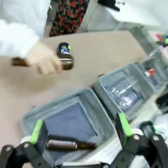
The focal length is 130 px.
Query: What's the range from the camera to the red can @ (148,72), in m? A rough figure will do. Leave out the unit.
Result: 0.81
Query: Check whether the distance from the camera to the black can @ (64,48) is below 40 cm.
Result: No.
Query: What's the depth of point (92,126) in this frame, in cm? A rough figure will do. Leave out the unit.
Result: 50
